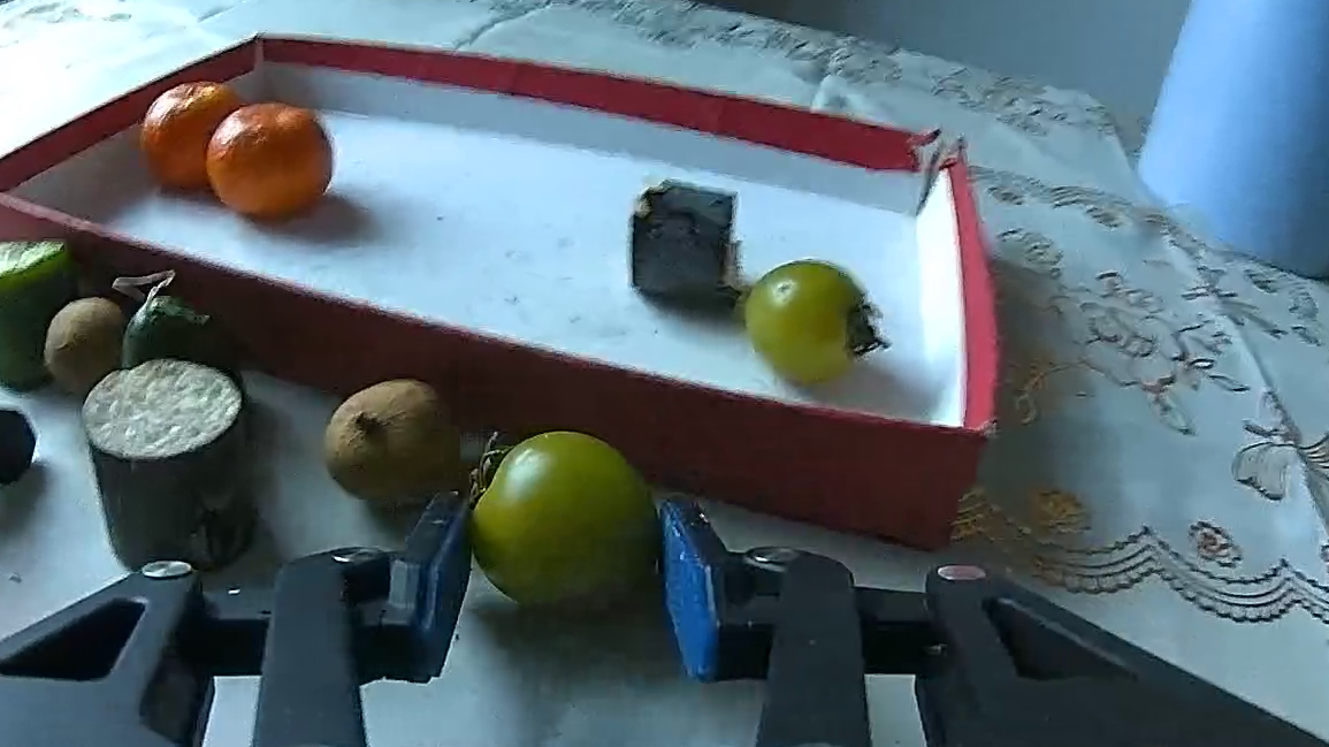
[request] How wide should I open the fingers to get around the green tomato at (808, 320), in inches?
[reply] Approx. 1.3 in.
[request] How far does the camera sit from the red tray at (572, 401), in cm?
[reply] Approx. 18.4 cm.
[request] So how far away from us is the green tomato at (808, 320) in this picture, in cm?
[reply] Approx. 21.5 cm.
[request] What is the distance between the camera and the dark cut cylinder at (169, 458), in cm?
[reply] Approx. 14.6 cm.
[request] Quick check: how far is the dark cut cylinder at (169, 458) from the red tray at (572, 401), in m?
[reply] Approx. 0.084 m.
